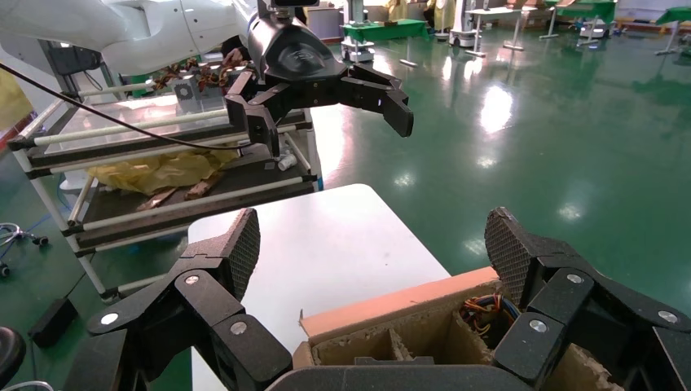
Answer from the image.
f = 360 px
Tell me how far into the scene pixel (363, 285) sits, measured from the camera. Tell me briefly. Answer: Somewhere near 76.8 centimetres.
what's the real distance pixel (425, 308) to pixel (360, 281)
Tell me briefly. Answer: My estimate is 35.1 centimetres.
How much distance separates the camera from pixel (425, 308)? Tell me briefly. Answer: Looks like 43.6 centimetres.
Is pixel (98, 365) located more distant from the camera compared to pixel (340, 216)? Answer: No.
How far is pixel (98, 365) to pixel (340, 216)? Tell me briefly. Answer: Estimated: 90.4 centimetres.
